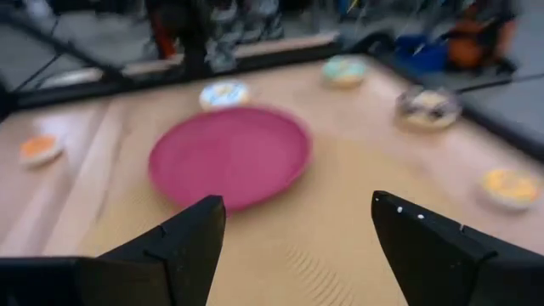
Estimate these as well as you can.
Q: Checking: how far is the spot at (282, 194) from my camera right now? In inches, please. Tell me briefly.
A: The z-distance from the camera to the spot at (282, 194) is 11.7 inches.
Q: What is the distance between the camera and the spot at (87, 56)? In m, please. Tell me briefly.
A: The depth of the spot at (87, 56) is 0.483 metres.
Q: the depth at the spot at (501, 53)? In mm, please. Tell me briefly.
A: Measured from the camera, the spot at (501, 53) is 2103 millimetres away.
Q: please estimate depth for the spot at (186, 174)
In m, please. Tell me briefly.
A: The spot at (186, 174) has a depth from the camera of 0.321 metres.
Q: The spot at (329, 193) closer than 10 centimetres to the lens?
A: no
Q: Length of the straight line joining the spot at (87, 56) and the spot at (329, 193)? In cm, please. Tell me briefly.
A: The real-world distance between the spot at (87, 56) and the spot at (329, 193) is approximately 48.3 centimetres.
